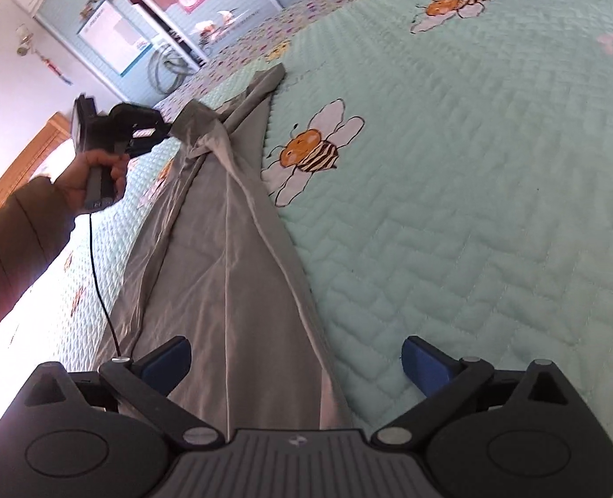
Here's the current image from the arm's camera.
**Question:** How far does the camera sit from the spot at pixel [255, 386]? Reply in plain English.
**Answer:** The z-distance from the camera to the spot at pixel [255, 386] is 0.194 meters.

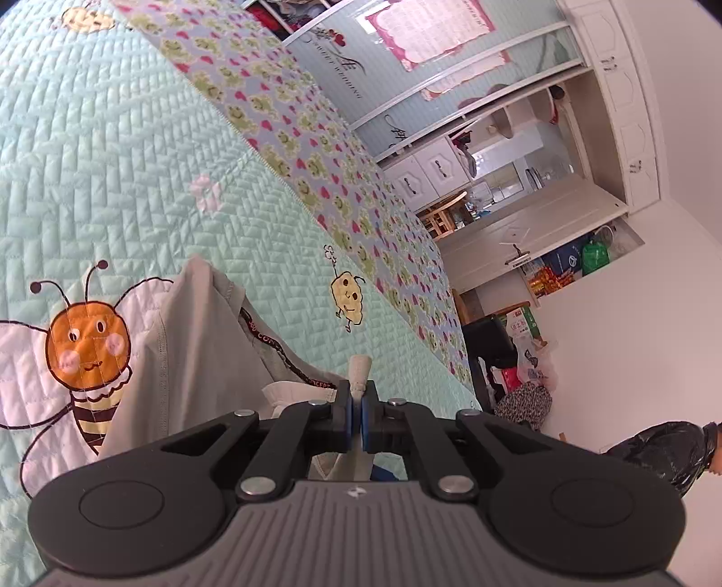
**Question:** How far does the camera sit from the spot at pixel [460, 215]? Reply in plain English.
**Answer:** The z-distance from the camera to the spot at pixel [460, 215] is 3.591 meters.

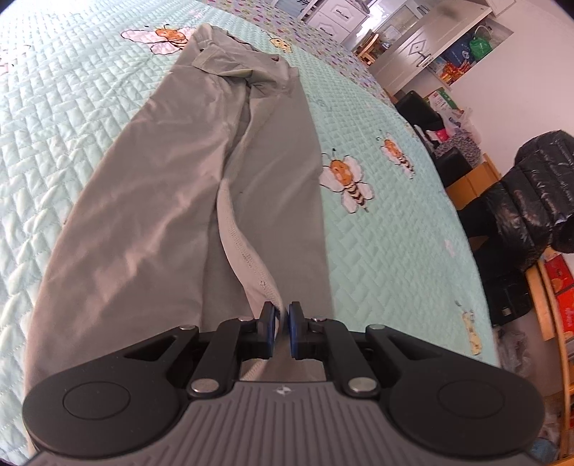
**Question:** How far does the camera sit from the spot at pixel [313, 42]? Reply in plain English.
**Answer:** The z-distance from the camera to the spot at pixel [313, 42] is 0.906 meters.

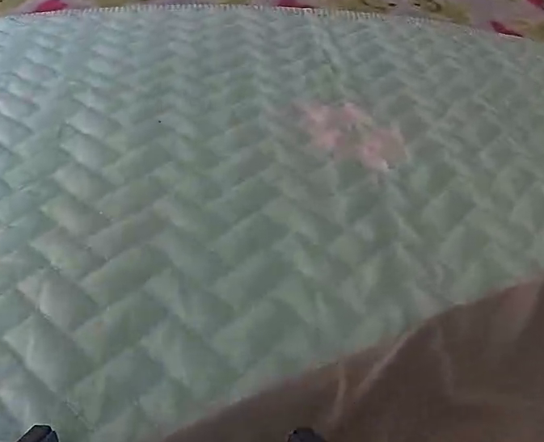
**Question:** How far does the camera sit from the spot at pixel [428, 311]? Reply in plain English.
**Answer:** The z-distance from the camera to the spot at pixel [428, 311] is 0.195 meters.

